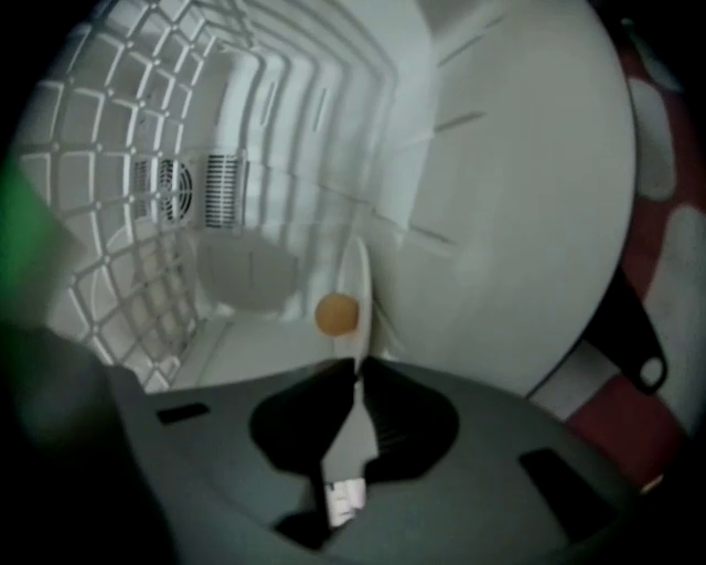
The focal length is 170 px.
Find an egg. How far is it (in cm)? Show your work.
Position in the image: (337, 315)
Endpoints: (337, 292), (337, 336)
Apparent size = 336 - 292 = 44 px
Actual size ≈ 3.8 cm
Distance from the camera = focal length · actual size / apparent size = 170 · 3.8 / 44 = 14.7 cm
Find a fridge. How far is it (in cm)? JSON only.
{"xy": [277, 167], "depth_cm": 15.0}
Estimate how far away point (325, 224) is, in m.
0.189
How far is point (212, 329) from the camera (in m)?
0.173
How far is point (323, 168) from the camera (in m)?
0.160
